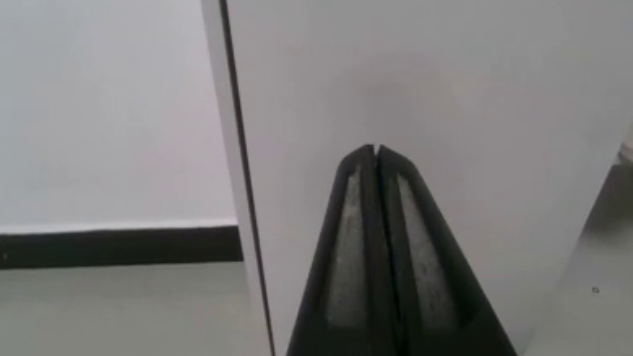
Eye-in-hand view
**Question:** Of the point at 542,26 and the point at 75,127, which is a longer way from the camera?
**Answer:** The point at 75,127

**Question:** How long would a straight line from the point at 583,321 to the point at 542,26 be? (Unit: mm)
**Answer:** 451 mm

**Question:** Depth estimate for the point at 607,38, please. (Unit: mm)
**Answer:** 320 mm

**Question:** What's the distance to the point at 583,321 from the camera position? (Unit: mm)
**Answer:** 628 mm

